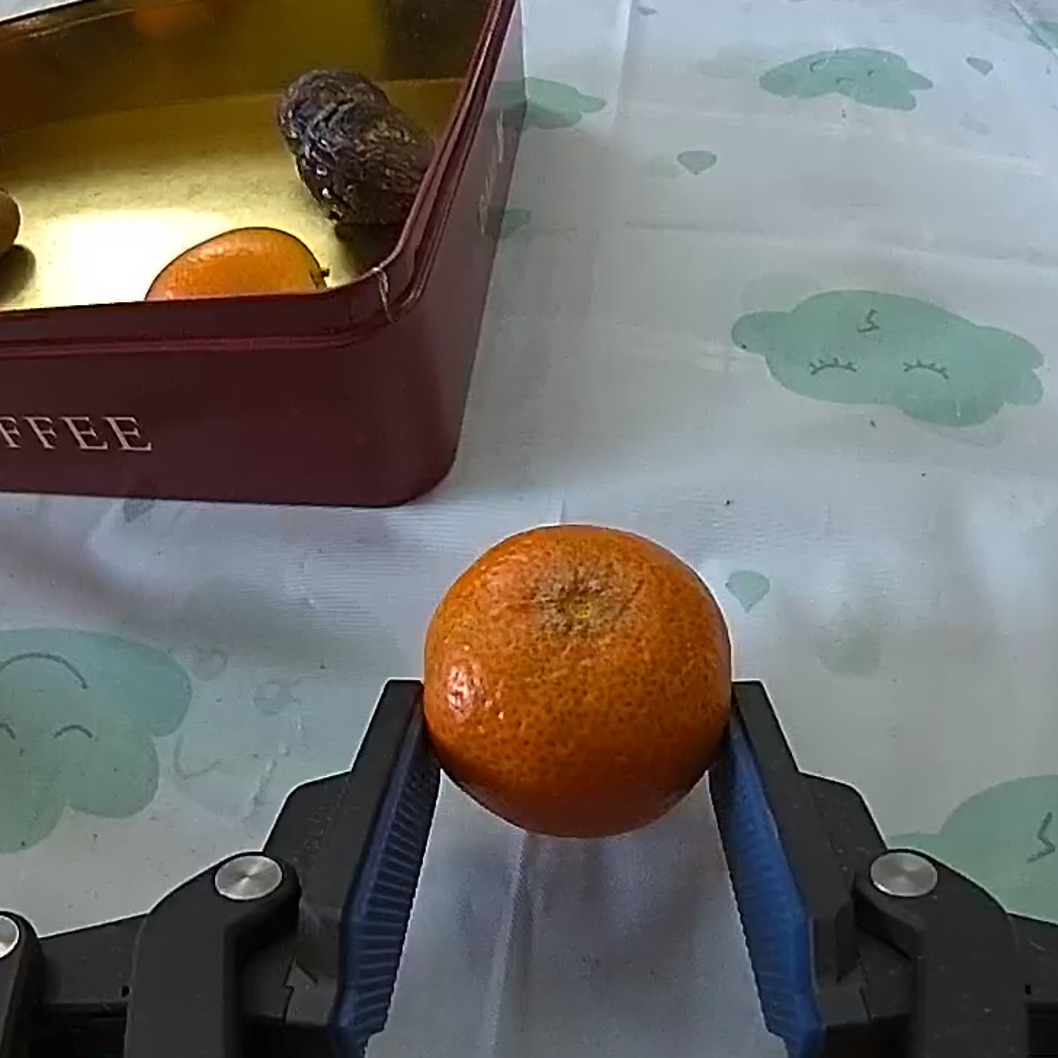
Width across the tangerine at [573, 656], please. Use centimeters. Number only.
3.8

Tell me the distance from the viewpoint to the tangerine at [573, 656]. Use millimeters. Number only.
103

